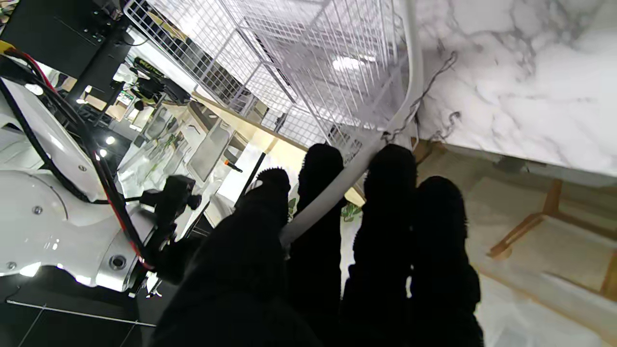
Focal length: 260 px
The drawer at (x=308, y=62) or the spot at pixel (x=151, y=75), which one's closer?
drawer at (x=308, y=62)
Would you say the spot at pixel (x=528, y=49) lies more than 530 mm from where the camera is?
no
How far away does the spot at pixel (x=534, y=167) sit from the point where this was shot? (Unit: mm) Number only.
654
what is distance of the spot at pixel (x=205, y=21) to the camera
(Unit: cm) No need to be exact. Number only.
64
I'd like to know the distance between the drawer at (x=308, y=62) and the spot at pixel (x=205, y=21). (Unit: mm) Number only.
327
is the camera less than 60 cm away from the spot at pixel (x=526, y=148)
yes
